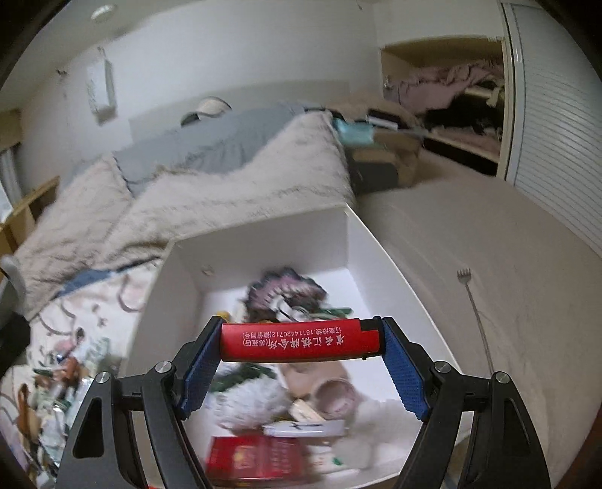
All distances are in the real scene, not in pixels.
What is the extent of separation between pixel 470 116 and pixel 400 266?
982mm

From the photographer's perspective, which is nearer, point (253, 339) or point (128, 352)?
point (253, 339)

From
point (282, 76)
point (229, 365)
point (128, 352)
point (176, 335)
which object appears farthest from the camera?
point (282, 76)

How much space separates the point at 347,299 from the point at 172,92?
3.848 feet

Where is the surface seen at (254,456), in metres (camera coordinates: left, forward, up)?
(0.044, 0.150, -0.178)

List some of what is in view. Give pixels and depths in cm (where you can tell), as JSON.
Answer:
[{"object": "red packet", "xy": [256, 463]}, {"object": "box", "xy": [361, 241], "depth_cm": 29.0}, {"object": "red lighter", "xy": [301, 339], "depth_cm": 10.1}]

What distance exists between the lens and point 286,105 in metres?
0.749

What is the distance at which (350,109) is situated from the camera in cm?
83.0

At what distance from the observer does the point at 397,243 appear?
1.470 ft

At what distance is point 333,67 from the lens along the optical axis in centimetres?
91.9

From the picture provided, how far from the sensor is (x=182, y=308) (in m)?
0.290

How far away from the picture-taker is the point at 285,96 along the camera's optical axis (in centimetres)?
95.9

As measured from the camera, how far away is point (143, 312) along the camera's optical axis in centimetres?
19.7

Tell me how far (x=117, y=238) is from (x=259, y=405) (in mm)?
544

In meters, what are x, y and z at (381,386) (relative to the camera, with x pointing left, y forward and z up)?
(-0.088, 0.224, -0.143)

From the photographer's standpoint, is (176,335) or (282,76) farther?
(282,76)

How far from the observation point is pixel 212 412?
177 millimetres

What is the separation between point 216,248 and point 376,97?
1133mm
